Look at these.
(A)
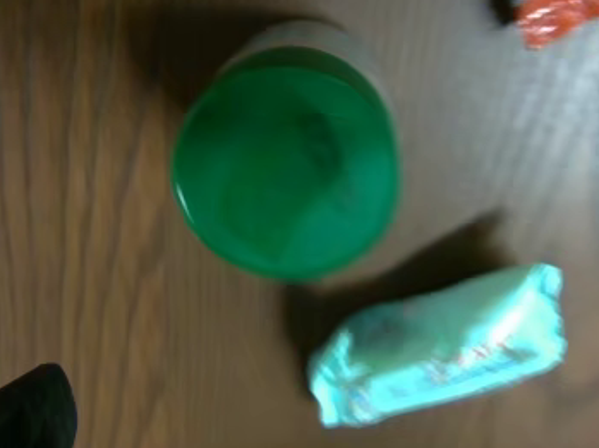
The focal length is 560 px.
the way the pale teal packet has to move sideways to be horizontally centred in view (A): left.
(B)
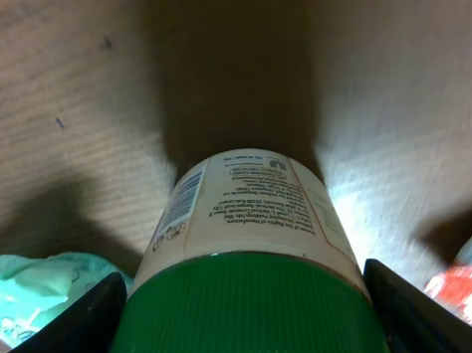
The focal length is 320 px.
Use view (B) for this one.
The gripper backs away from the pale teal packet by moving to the right.
